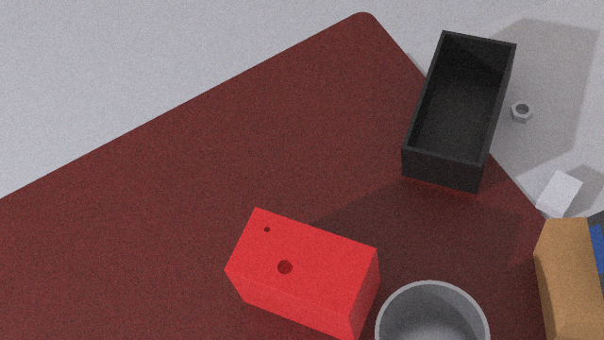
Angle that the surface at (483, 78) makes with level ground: 0°
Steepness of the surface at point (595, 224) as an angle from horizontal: 51°
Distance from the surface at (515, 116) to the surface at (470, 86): 5.7 centimeters
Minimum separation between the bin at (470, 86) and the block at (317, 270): 10.8 centimeters
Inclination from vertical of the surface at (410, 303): 3°
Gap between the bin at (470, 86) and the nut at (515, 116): 0.8 centimeters
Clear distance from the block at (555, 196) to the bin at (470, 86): 5.2 centimeters
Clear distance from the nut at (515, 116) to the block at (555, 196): 6.4 centimeters
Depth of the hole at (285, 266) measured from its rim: 0.8 centimeters
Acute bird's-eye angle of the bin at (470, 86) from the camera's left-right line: 69°
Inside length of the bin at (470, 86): 13.3 centimeters
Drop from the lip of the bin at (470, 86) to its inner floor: 4.7 centimeters
